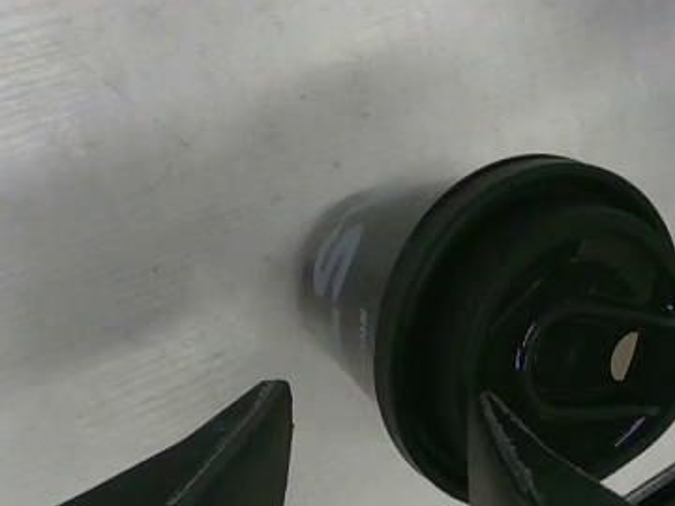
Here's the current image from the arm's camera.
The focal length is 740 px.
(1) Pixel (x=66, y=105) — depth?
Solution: Roughly 225 mm.
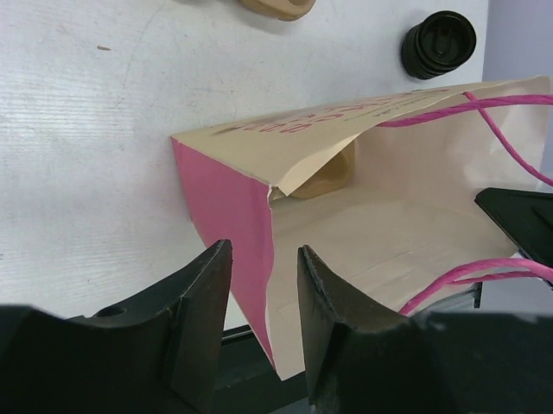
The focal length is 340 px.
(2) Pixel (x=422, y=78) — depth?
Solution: Roughly 567 mm.
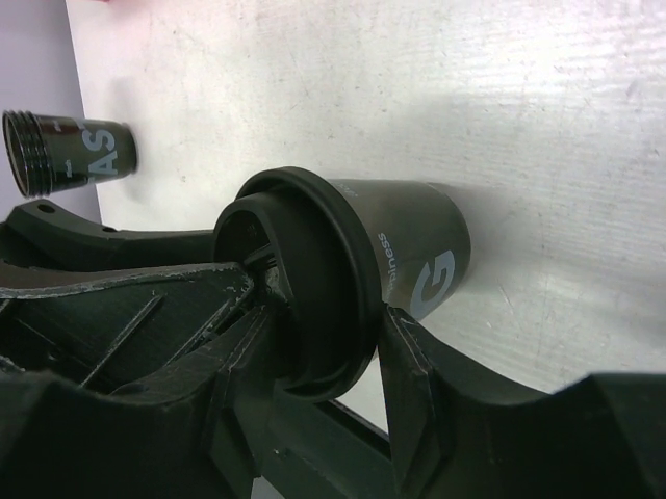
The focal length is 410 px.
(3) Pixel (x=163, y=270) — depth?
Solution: Roughly 155 mm.
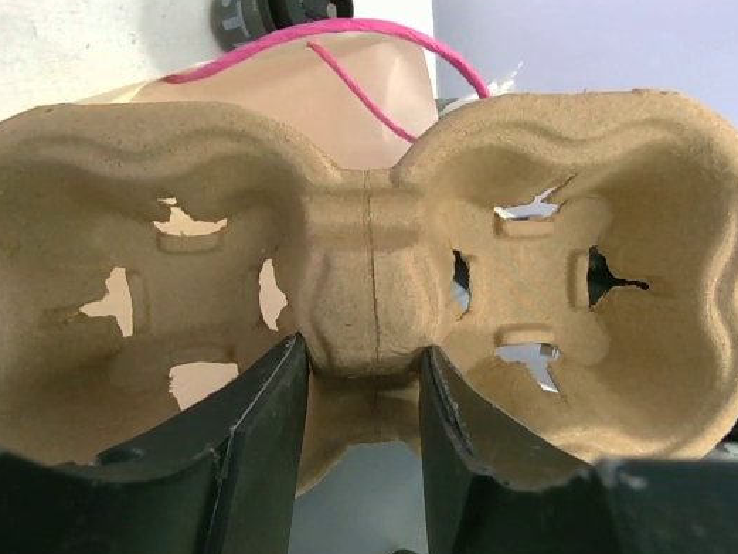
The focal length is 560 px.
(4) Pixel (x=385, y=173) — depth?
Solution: Roughly 138 mm.
